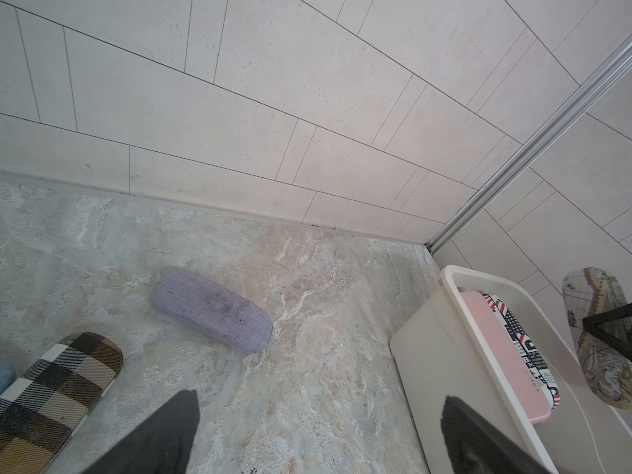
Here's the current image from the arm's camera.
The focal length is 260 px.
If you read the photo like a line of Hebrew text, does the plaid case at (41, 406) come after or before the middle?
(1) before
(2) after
(2) after
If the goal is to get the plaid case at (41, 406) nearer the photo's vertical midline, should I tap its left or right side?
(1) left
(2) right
(1) left
